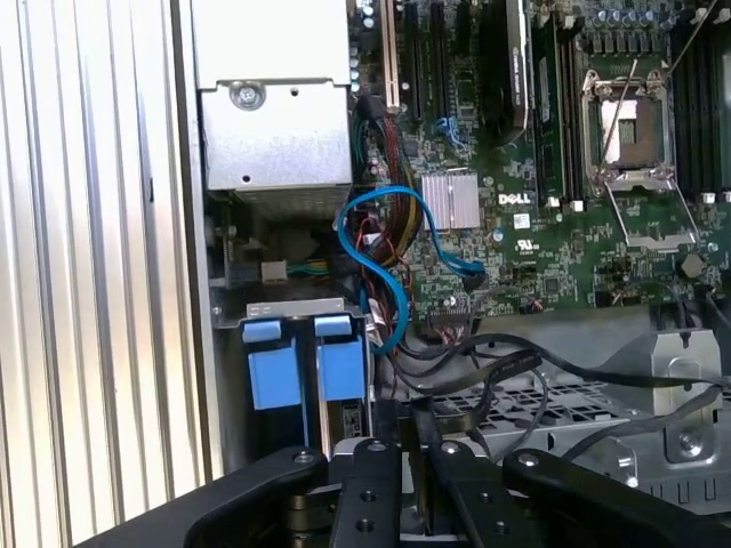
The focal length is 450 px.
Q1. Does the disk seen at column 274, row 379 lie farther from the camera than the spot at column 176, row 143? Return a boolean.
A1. False

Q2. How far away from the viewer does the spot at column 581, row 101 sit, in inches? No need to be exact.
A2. Approx. 14 inches

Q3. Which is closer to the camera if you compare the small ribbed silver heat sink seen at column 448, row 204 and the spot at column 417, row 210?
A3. The spot at column 417, row 210

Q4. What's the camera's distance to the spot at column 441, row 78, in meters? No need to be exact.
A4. Approx. 0.35 meters

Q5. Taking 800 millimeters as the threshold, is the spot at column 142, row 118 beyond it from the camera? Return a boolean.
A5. False

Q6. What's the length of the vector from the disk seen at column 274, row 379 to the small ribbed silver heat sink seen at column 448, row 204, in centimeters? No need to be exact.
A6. Approx. 20 centimeters

